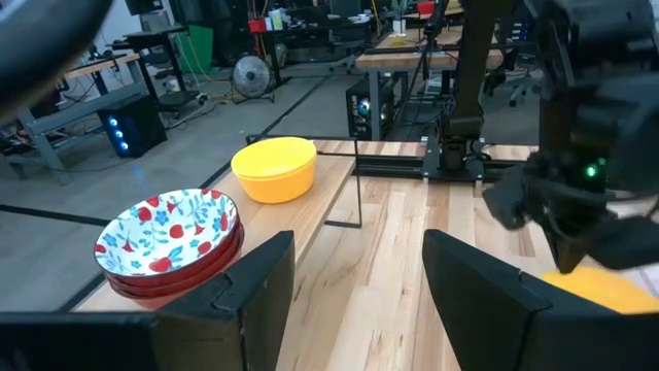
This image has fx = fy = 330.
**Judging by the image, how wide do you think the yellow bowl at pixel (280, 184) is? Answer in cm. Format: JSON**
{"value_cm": 10.1}

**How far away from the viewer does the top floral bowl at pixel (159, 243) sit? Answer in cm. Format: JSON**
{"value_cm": 33.5}

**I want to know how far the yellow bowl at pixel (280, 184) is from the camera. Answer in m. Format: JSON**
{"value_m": 0.430}

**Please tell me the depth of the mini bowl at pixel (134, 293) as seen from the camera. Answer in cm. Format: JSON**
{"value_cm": 25.8}

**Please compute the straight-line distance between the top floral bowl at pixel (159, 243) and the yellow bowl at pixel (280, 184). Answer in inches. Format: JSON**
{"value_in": 6.2}

